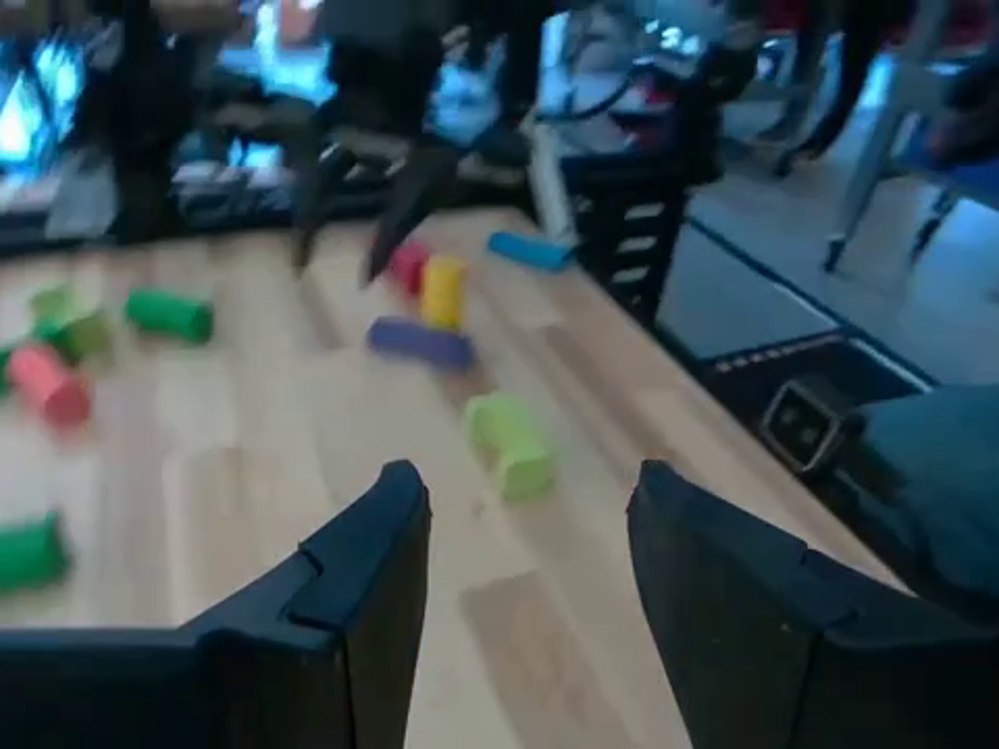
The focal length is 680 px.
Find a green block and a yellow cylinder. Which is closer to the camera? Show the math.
Green block: pixel (502, 429), depth ≈ 41.2 cm
Yellow cylinder: pixel (446, 269), depth ≈ 50.1 cm
Comparison: 41.2 < 50.1
Answer: green block
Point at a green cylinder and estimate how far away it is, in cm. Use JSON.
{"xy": [11, 558], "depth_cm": 31.5}
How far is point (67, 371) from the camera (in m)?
0.425
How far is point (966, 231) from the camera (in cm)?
272.6
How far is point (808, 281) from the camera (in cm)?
237.9
